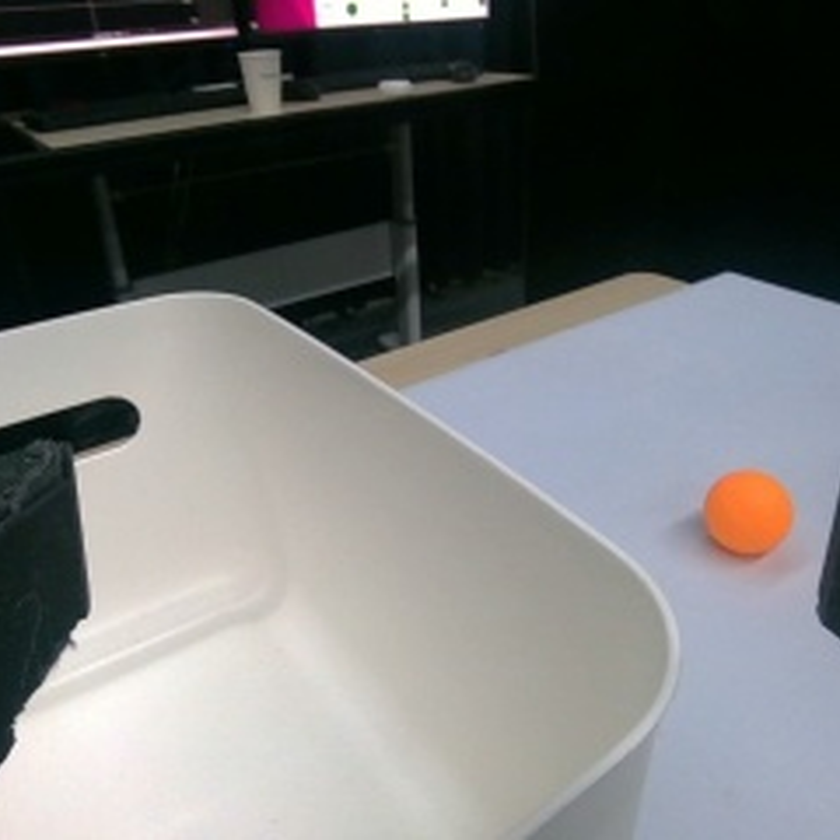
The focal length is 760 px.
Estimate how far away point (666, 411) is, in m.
0.52
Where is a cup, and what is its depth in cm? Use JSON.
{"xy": [260, 75], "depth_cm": 148.9}
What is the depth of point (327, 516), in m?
0.30
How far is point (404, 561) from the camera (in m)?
0.25
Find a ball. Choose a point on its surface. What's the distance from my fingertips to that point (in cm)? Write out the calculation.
Where the fingertips would meet: at (449, 470), depth ~ 11.4 cm
Ball: at (750, 512), depth ~ 35.9 cm
Ahead = object depth - fingertip depth = 35.9 - 11.4 = 24.5 cm
Right of the fingertips ~ 16.3 cm
Down from the fingertips ~ 3.6 cm
Total distance = sqrt(ahead**2 + right**2 + down**2) = sqrt(24.5**2 + 16.3**2 + 3.6**2) = 29.6 cm
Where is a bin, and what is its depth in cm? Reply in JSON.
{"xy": [432, 509], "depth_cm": 22.4}
